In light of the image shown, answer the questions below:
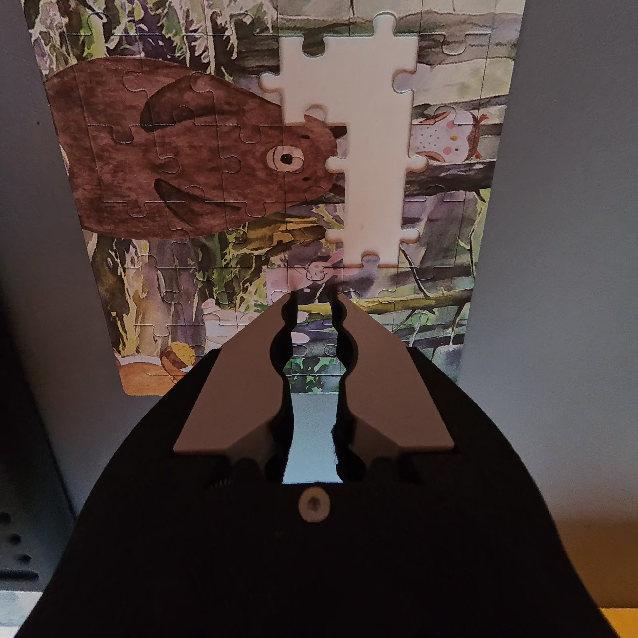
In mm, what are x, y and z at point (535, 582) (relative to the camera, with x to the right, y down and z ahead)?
(33, 41, 41)

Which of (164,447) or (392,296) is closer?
(164,447)

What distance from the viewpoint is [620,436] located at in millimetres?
189

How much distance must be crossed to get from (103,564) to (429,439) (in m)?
0.068

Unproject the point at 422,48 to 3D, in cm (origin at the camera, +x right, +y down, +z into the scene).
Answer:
(4.7, -12.1, 12.0)

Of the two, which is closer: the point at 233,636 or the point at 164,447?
the point at 233,636

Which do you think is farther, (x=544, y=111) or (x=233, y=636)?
(x=544, y=111)

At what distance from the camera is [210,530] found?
0.154 ft

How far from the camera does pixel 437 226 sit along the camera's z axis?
0.144 metres

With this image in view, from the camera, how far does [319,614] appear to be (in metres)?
0.038

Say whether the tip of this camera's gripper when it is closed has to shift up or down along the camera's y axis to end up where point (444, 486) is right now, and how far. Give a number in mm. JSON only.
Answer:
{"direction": "down", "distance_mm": 49}

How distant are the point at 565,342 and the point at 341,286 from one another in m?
0.144

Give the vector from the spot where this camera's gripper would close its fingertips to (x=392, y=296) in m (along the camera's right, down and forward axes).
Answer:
(0.045, 0.000, 0.004)

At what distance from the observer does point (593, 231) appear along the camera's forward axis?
0.476ft

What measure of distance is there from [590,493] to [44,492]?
402mm

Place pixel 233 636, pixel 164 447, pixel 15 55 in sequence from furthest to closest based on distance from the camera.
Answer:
pixel 15 55, pixel 164 447, pixel 233 636

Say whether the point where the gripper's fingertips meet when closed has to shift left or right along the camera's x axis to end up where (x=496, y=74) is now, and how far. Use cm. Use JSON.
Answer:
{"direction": "right", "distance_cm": 8.4}

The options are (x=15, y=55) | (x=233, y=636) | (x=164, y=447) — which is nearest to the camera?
(x=233, y=636)

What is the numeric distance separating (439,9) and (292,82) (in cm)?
6.9

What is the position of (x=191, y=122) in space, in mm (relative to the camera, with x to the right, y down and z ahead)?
(-61, -95, 129)

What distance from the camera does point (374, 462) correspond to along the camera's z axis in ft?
0.198

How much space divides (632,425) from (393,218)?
0.223 metres

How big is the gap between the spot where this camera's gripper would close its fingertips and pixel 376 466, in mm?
105

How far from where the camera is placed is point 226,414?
72 millimetres

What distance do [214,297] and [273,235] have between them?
5.0 cm

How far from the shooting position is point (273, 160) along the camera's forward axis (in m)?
0.134

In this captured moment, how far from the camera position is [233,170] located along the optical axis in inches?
5.33
